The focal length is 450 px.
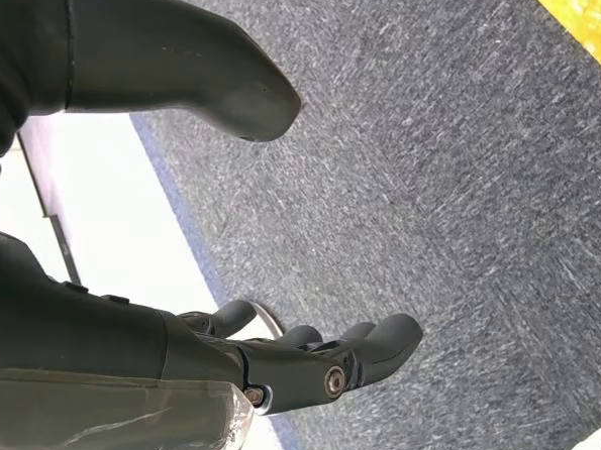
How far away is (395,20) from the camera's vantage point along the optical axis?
1.798 ft

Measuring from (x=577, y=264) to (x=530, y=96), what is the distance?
0.576 ft

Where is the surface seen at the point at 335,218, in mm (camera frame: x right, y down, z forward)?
(48, -9, 619)

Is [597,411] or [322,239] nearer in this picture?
[597,411]

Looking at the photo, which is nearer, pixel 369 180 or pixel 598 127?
pixel 598 127

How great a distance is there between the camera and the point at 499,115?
1.573ft

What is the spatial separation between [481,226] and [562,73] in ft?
0.564

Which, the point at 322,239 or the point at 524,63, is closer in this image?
the point at 524,63

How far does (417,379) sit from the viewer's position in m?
0.557

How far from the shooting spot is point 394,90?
0.554 m

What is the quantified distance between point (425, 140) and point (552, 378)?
0.288 meters

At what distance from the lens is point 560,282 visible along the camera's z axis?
1.484 ft

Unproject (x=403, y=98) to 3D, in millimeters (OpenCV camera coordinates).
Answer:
(125, -154, 547)

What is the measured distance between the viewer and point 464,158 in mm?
506

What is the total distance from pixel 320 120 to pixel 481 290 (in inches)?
11.96

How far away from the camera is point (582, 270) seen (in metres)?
0.440

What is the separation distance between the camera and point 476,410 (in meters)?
0.513

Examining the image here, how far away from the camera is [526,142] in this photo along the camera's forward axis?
464mm

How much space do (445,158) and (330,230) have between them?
0.604ft

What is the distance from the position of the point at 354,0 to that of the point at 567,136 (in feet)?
1.033

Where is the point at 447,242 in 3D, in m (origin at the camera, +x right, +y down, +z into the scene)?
(0.170, 0.020, 0.523)
